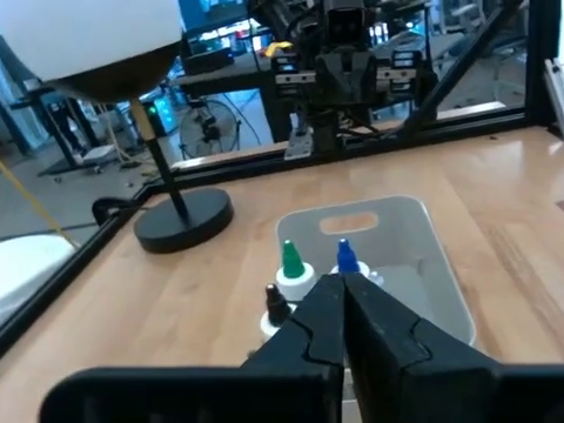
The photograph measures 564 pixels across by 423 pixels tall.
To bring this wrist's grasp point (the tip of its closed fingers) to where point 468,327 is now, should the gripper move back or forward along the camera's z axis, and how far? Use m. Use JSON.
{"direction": "forward", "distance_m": 0.113}

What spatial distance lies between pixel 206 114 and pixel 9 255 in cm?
235.3

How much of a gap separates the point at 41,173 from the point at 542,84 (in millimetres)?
5018

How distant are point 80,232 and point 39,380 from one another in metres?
2.75

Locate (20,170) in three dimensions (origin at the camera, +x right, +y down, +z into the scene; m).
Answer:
(-3.200, -0.496, 4.814)

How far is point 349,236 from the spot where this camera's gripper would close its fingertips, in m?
0.29

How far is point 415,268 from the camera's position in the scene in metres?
0.39

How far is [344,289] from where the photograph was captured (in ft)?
0.31

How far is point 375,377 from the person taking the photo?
2.96 inches

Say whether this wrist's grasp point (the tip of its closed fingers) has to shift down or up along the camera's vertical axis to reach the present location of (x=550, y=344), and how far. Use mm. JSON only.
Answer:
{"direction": "down", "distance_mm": 84}

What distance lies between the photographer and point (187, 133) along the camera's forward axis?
347.3cm

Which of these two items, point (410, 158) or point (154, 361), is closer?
point (154, 361)

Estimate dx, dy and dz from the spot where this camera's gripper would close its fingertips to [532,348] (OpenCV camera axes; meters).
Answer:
(0.181, 0.087, 0.177)

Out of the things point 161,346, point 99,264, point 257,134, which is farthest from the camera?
point 257,134

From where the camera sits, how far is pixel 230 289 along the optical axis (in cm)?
45.0

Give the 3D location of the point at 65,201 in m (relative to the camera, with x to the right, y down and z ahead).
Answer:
(-1.958, -0.089, 3.537)

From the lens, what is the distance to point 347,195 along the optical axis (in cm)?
58.6

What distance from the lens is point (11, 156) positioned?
522.3 centimetres

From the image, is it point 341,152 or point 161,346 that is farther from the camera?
point 341,152

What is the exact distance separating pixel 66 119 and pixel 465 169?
4.73 meters

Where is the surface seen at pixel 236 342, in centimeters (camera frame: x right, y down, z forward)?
(-4.4, 12.8, 37.2)

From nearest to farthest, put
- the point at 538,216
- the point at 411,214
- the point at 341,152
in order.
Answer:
the point at 411,214 < the point at 538,216 < the point at 341,152

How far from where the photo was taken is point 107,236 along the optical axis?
2.134 ft

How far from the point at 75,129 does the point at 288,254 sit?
5.07m

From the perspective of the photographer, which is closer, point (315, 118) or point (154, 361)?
point (154, 361)

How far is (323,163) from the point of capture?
0.72 metres
